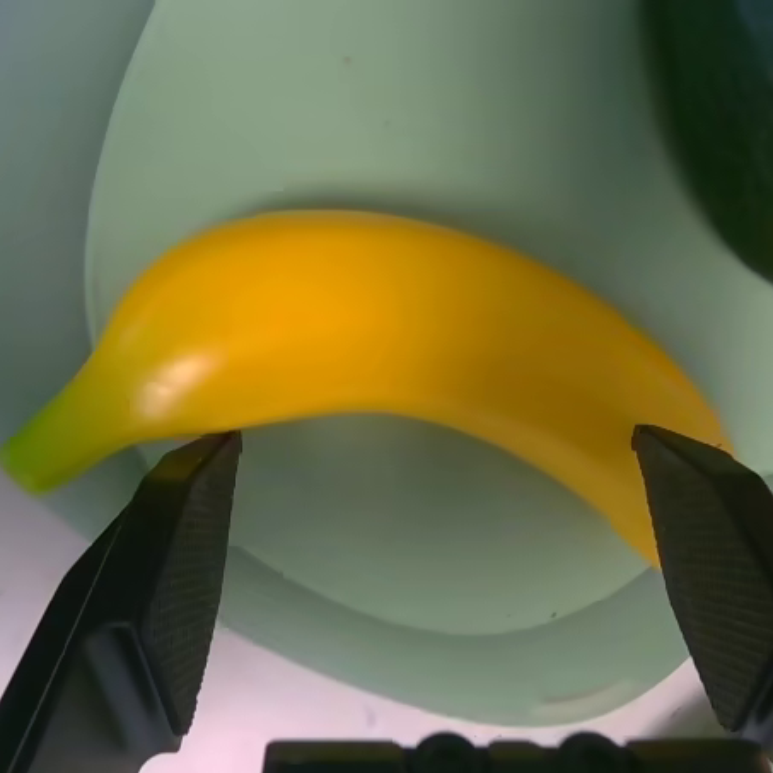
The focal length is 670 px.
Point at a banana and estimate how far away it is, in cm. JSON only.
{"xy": [280, 316], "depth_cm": 11.2}
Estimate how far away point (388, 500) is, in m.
0.14
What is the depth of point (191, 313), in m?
0.11
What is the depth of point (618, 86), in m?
0.13
